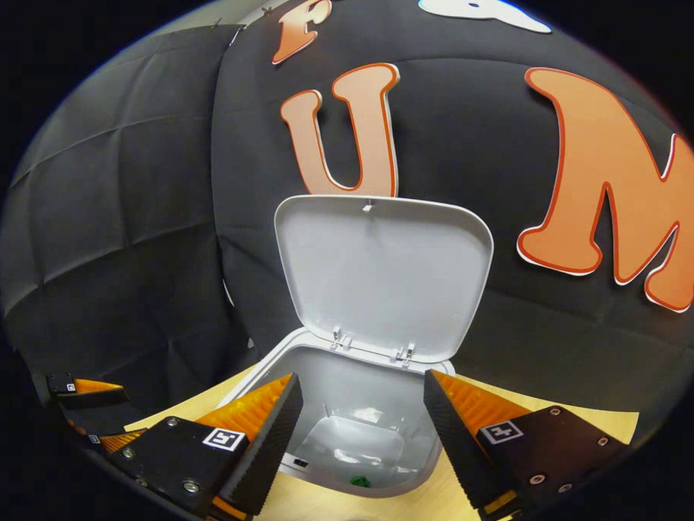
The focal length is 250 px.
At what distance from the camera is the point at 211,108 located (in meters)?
0.550

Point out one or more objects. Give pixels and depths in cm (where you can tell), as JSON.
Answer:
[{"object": "small green scrap", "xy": [360, 481]}, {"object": "lid", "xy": [385, 274], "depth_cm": 20.9}, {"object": "open bin", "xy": [425, 470]}, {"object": "garbage bin", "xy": [353, 443], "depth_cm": 37.1}]

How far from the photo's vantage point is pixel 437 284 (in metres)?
0.193

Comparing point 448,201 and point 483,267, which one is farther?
point 448,201

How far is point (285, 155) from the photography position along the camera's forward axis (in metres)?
0.475

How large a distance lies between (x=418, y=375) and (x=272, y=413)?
0.719 ft

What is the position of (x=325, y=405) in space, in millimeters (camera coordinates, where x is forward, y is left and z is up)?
(409, 45, -324)

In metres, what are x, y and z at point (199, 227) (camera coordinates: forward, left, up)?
(0.661, 0.457, 0.120)

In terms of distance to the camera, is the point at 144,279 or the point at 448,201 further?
the point at 144,279

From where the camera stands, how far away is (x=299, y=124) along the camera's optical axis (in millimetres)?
416

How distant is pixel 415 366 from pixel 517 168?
283 mm

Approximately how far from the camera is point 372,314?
24.2cm

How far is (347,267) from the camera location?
221 mm

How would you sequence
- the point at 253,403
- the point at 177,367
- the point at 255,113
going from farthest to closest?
the point at 177,367 → the point at 255,113 → the point at 253,403

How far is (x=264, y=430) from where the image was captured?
0.246 ft

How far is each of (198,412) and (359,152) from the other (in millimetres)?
690

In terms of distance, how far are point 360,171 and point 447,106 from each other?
0.183m

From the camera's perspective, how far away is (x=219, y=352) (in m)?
0.799
